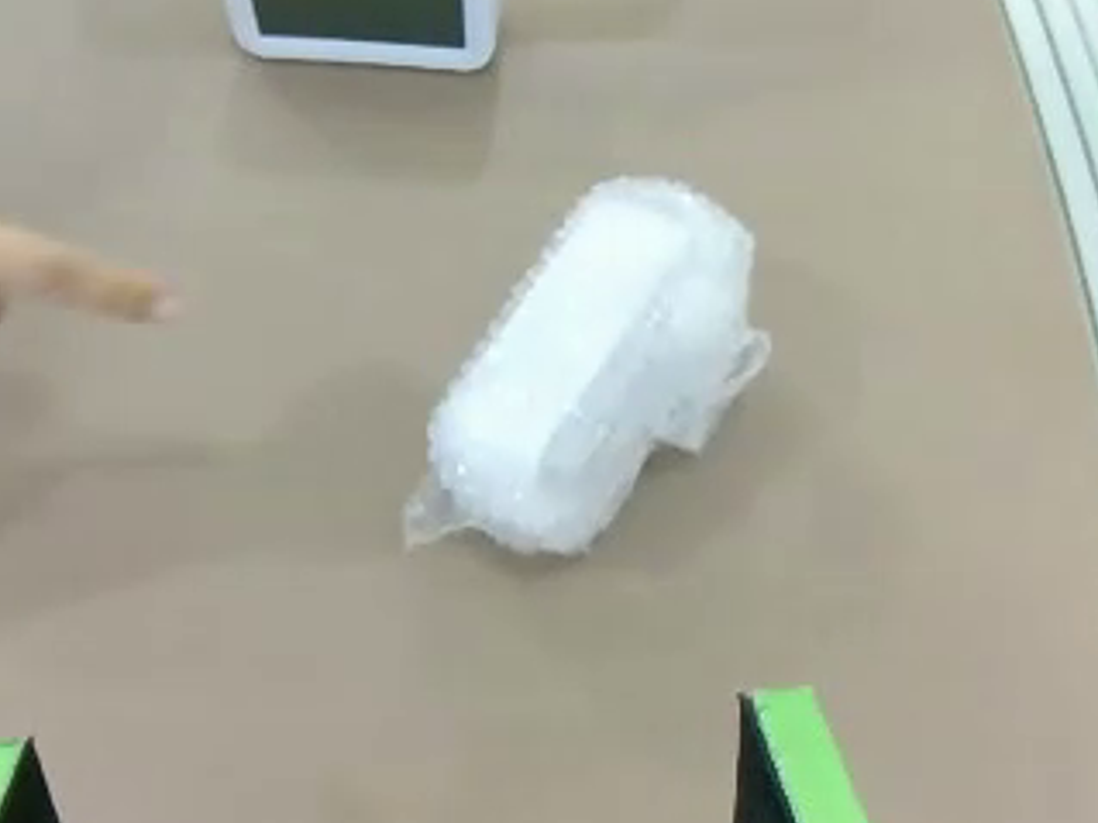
Question: The loose wrapped clock: how long (m)?
Answer: 0.159

Question: How far into the scene is the loose wrapped clock, counting from the camera (m)?
Answer: 0.461

